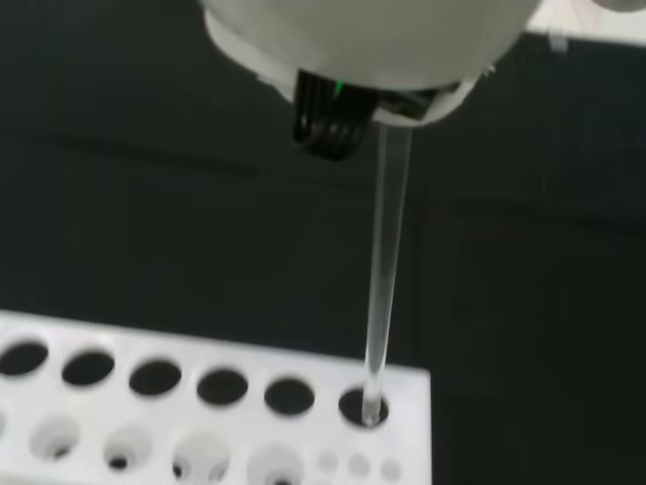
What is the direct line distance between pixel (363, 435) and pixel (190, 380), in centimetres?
7.7
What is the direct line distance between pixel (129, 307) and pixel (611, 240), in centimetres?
36.6
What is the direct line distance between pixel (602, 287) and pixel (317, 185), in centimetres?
23.1
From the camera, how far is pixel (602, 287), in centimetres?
45.2
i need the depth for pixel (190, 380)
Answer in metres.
0.264
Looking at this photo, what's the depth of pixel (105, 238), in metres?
0.446
